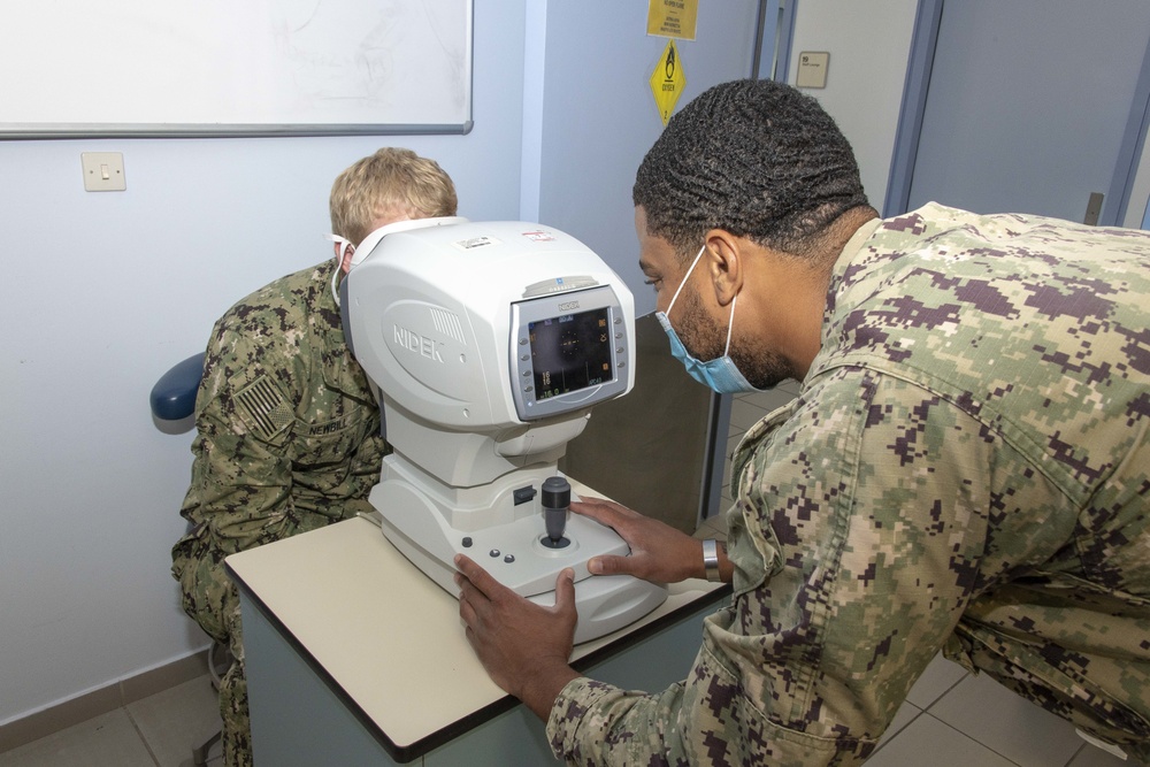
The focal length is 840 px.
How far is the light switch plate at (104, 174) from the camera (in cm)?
166.2
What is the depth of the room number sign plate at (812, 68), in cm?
412.9
